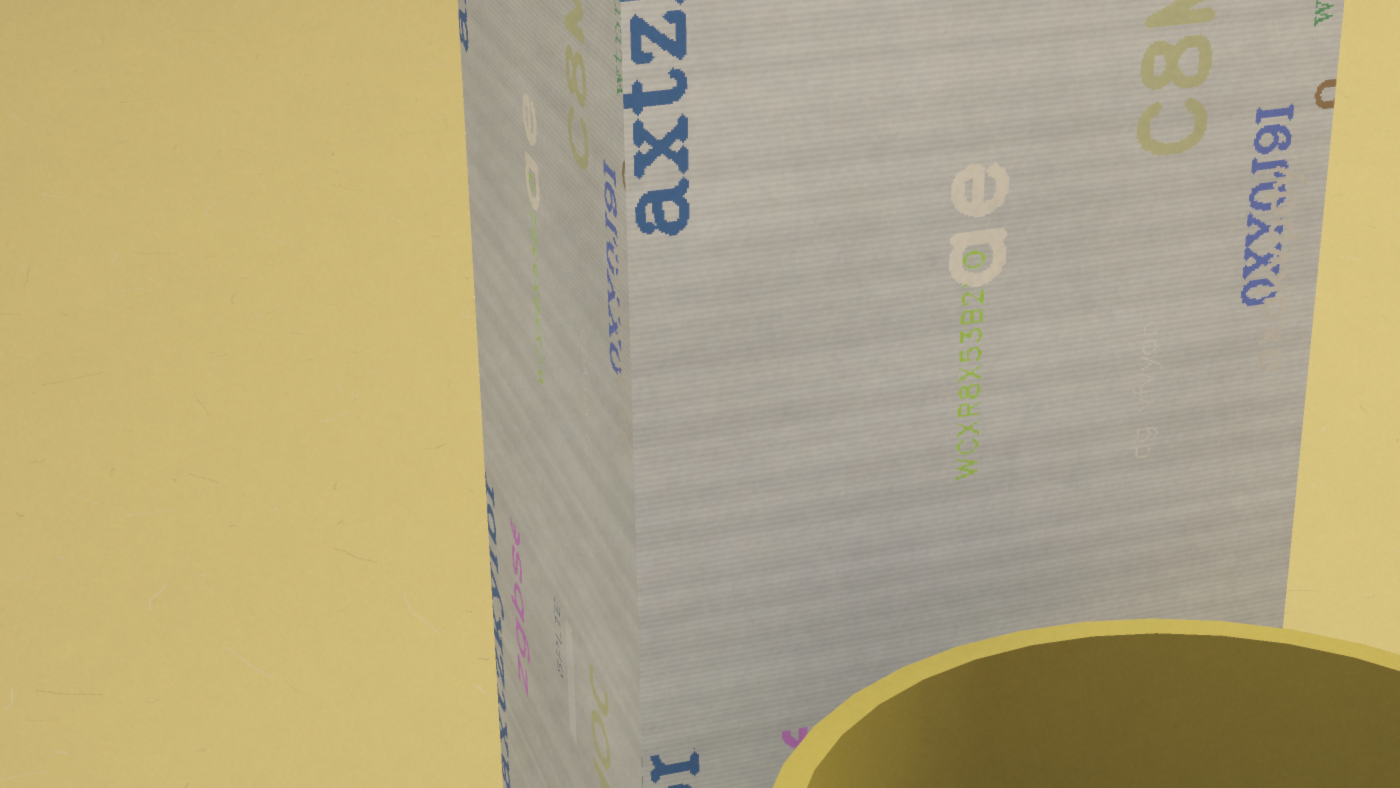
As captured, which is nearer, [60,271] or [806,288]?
[806,288]

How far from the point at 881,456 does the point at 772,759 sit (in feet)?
0.120

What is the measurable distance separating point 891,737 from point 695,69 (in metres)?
0.067

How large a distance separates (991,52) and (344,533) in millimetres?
283

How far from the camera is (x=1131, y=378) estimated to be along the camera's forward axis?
0.827ft

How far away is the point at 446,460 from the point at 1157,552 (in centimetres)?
27.8

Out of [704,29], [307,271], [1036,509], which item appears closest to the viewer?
[704,29]

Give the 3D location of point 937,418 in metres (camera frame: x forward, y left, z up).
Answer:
(0.247, -0.025, -0.003)

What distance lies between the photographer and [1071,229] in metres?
0.243

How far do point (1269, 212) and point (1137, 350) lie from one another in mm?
20

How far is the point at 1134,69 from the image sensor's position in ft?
0.780

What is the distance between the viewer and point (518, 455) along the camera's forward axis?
29.3cm

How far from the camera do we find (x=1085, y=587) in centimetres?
26.1

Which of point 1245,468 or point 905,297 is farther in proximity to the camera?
point 1245,468

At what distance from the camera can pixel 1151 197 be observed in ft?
0.801

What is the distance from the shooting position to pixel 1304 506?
1.616 feet

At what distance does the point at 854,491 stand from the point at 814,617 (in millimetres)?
15

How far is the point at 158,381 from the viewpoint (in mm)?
561

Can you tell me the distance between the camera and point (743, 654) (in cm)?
25.0

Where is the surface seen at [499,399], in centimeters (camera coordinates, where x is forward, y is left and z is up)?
(30.0, 2.5, -0.1)

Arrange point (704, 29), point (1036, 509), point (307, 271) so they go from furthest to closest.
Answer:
point (307, 271)
point (1036, 509)
point (704, 29)

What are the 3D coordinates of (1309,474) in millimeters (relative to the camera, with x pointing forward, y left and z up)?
(506, -131, -17)

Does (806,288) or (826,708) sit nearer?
(806,288)
